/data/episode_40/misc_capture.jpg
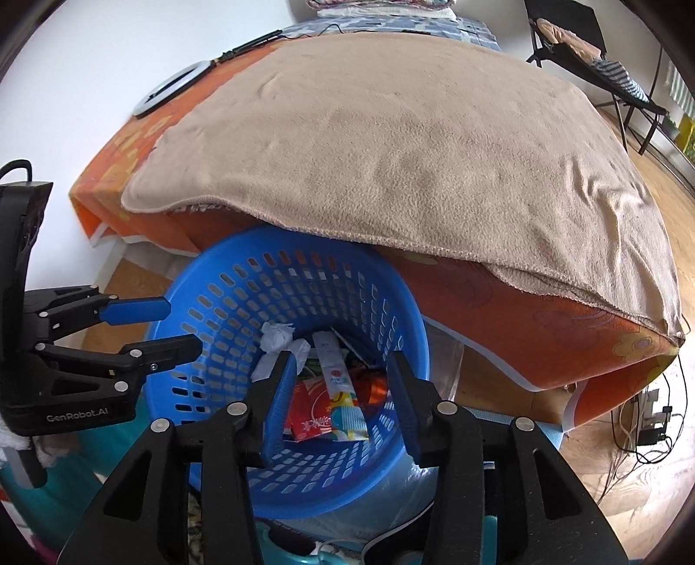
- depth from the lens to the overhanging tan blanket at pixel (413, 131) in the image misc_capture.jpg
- approx. 19.0 centimetres
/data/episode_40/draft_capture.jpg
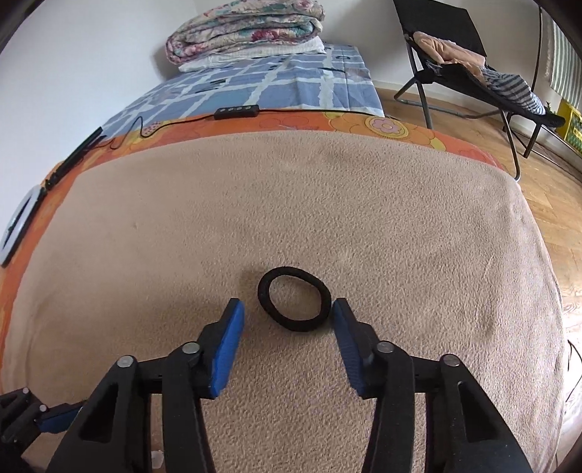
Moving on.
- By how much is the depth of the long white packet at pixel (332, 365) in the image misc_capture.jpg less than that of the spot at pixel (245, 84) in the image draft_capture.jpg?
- 12.4 centimetres
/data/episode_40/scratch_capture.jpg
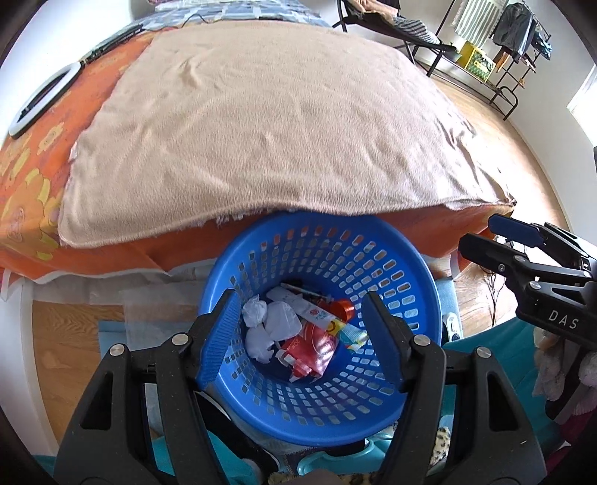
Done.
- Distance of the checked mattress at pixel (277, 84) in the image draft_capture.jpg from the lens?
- approx. 45.0 centimetres
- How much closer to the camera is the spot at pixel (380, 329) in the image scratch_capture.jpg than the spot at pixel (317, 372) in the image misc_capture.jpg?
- 29.7 centimetres
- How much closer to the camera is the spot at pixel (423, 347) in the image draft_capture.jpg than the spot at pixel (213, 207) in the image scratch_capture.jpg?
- 5.3 centimetres
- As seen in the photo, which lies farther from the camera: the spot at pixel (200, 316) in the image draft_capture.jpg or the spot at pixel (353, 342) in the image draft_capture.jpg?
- the spot at pixel (200, 316) in the image draft_capture.jpg
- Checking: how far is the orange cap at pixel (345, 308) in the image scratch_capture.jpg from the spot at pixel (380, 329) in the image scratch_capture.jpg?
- approx. 31.6 centimetres
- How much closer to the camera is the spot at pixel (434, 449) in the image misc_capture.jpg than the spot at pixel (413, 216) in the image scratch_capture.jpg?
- 20.9 centimetres
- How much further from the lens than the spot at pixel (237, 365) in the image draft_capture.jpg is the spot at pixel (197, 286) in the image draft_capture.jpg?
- approx. 3.0 centimetres
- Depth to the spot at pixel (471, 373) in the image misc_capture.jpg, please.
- approx. 38.1 centimetres
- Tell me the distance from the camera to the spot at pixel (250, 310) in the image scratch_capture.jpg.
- approx. 33.7 centimetres
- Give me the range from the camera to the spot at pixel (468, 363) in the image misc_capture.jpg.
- approx. 38.6 centimetres
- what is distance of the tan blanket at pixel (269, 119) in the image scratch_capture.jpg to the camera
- approx. 20.6 centimetres
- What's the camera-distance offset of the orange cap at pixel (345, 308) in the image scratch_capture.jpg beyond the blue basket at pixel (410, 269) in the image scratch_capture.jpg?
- approx. 13.5 centimetres
